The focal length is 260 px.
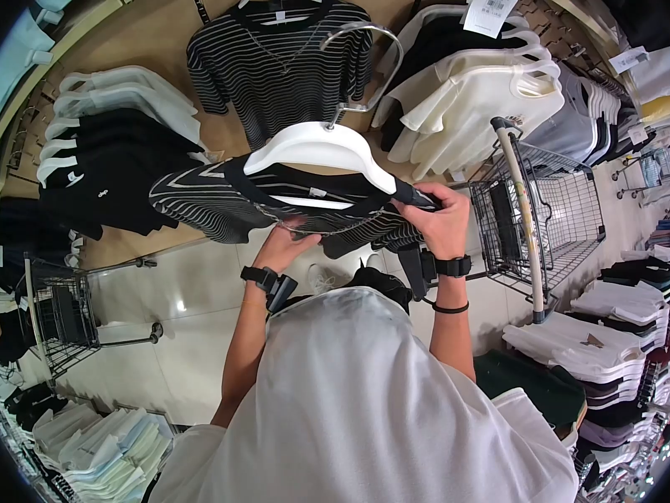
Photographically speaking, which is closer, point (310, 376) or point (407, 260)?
point (310, 376)

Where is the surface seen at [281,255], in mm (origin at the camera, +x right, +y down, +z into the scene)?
(-88, 7, 413)

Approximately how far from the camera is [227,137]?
92.4 centimetres

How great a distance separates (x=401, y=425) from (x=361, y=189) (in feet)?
0.865

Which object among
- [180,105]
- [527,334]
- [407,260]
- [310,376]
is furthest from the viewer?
[527,334]

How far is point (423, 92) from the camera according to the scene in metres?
0.578

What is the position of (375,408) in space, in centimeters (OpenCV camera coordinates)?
(3.8, 15.0, 21.1)

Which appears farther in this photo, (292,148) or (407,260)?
(407,260)

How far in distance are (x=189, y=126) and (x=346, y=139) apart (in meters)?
0.692

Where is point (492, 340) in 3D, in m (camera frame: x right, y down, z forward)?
(1.051, 0.602, 1.421)

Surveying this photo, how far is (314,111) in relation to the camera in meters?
0.835

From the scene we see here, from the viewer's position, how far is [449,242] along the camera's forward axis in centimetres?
29.5

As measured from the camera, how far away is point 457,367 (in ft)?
1.079

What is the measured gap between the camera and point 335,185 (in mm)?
306

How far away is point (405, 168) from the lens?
1371 millimetres

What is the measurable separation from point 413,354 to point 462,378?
0.075 meters

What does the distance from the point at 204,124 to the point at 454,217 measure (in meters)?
0.957

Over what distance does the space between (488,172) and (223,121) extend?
1.044 metres

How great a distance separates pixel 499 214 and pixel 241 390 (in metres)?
0.934

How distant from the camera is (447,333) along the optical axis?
335mm

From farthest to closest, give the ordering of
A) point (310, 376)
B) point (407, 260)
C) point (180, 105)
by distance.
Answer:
point (180, 105), point (407, 260), point (310, 376)

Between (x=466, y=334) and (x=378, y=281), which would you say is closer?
(x=466, y=334)

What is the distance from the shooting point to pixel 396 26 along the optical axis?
540 millimetres
